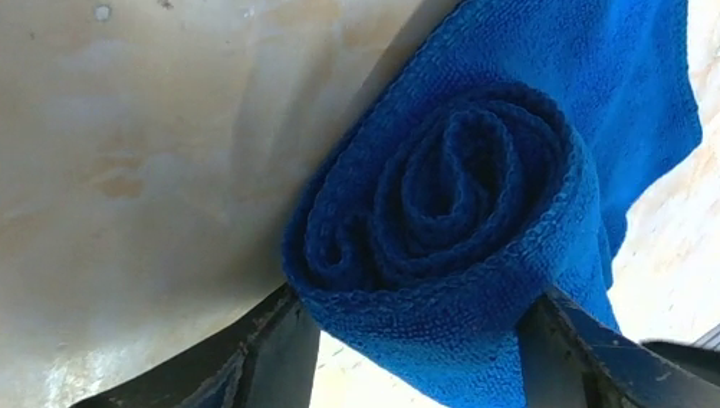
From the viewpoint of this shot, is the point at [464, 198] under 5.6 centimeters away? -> nope
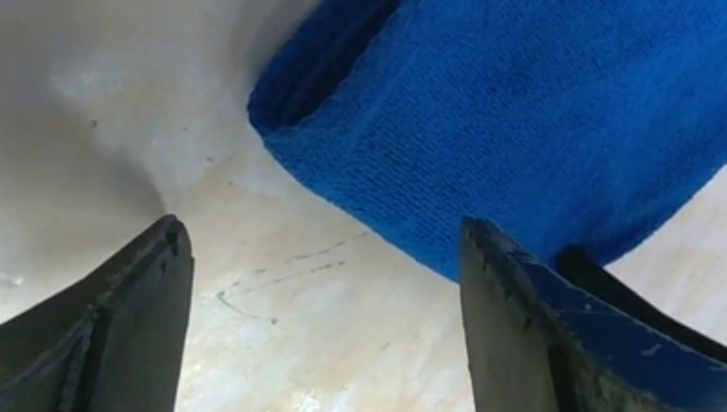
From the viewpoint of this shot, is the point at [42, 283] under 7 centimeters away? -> nope
